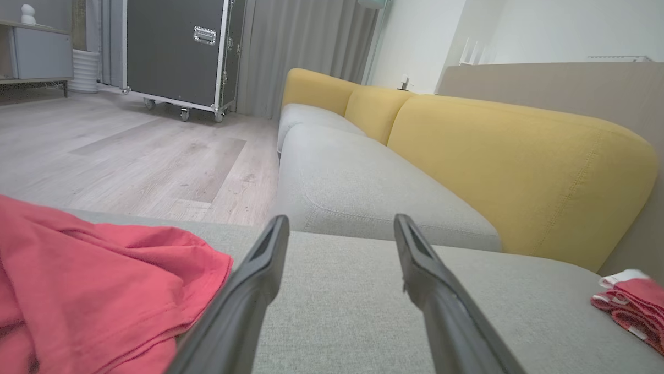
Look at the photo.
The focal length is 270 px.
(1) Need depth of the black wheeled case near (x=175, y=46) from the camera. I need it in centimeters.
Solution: 208.0 centimeters
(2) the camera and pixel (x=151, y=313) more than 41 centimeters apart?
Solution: No
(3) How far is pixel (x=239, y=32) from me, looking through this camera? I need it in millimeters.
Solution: 2705 millimeters
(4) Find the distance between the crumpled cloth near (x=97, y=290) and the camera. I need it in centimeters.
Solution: 16.0 centimeters
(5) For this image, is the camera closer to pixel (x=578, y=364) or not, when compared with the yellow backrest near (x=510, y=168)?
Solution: Yes
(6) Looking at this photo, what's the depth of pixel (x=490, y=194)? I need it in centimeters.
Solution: 81.2 centimeters
